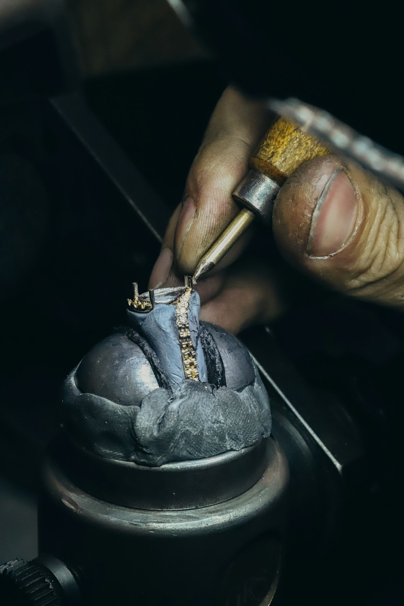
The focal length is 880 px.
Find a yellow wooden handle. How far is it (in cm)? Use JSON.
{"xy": [285, 150], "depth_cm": 19.2}
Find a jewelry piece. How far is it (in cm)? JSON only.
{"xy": [181, 319], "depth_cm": 17.8}
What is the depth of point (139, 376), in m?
0.174
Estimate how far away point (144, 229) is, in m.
0.258
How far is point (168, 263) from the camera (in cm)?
23.2
